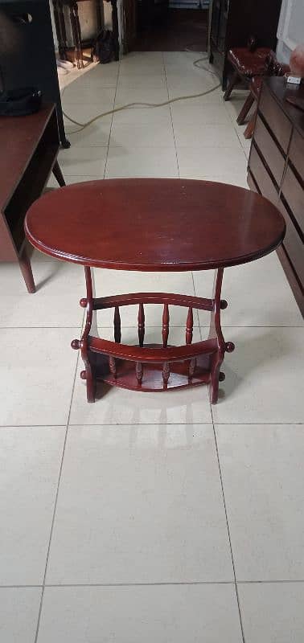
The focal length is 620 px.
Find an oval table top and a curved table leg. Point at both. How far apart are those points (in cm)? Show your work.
Oval table top: at (155, 224), depth ~ 156.4 cm
Curved table leg: at (85, 337), depth ~ 168.2 cm
Difference in the image plane ~ 34.1 cm
Depth difference = 168.2 - 156.4 = 11.8 cm
Total distance = sqrt(difference in the image plane**2 + depth difference**2) = sqrt(34.1**2 + 11.8**2) = 36.1 cm
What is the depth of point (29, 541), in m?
1.550
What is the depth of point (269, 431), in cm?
172.9
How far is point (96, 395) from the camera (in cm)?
180.4
